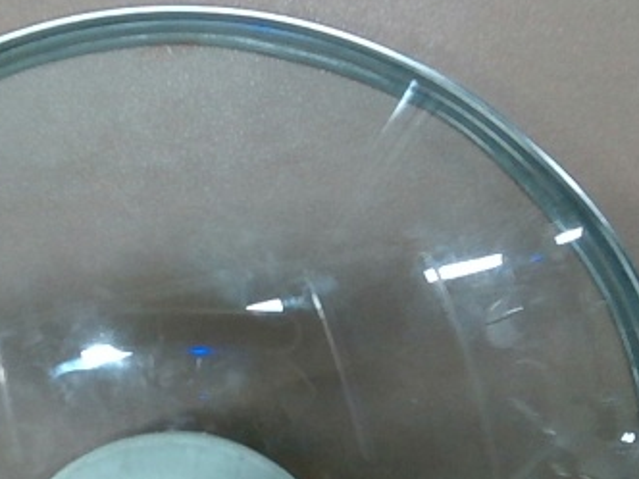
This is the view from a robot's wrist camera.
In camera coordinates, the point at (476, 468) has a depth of 7.2 inches.
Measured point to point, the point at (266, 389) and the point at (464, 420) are 1.9 inches apart.
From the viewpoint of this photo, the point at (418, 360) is 7.1 inches away.
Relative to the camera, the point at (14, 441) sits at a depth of 6.7 inches.
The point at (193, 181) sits 6.8 inches from the camera.
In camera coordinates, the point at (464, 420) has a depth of 7.2 inches.
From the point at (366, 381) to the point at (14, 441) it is 3.4 inches.
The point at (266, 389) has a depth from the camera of 7.0 inches.
